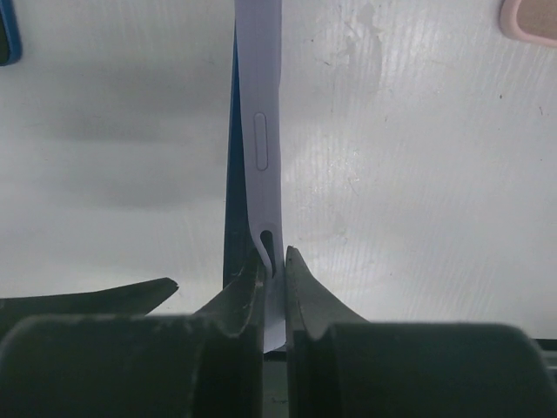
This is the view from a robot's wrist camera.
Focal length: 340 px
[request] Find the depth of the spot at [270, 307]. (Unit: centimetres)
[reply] 12.4
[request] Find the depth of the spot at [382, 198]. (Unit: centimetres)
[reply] 23.3
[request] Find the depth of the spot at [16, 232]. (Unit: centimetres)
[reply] 26.0
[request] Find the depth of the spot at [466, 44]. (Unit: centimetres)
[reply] 18.3
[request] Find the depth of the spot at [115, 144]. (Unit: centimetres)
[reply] 21.9
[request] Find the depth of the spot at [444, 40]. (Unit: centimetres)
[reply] 18.3
